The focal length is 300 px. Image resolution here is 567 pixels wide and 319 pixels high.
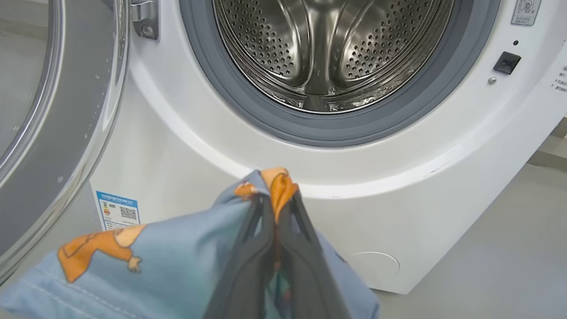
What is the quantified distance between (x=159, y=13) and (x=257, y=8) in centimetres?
27.7

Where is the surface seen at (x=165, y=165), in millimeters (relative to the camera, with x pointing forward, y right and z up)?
(404, -158, -9)

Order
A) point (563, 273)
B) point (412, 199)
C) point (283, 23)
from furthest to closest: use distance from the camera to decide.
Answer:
point (563, 273) > point (283, 23) > point (412, 199)

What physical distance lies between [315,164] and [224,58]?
0.181m

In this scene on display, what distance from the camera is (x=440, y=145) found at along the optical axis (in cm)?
37.5

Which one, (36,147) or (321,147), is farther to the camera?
(321,147)

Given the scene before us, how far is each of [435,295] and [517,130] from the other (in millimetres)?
399

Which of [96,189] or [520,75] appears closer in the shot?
[520,75]

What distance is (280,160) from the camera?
41.1 cm

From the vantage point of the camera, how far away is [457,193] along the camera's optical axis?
402mm

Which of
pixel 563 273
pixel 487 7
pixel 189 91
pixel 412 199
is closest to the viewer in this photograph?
pixel 487 7

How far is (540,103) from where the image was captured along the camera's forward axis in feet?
1.037

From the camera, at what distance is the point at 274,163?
0.414 meters

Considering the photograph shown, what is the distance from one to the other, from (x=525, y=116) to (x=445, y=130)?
8.3cm

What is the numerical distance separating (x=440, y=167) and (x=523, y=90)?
4.86 inches

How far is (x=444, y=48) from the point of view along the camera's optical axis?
0.320 meters

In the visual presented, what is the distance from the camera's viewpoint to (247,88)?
36.0cm

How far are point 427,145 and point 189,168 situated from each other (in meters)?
0.310

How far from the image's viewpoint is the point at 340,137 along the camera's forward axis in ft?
1.258

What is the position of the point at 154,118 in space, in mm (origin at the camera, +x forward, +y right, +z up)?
(360, -156, 49)

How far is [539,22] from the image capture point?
0.283m

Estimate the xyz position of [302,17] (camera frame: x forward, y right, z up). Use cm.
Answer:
(55.9, 3.6, 27.1)

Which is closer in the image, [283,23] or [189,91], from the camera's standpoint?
[189,91]
